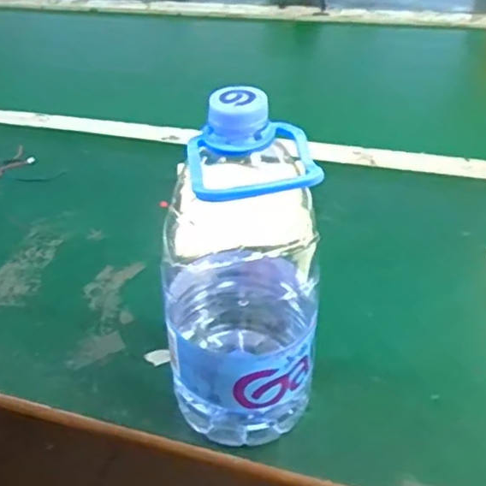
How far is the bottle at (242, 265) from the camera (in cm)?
41.5
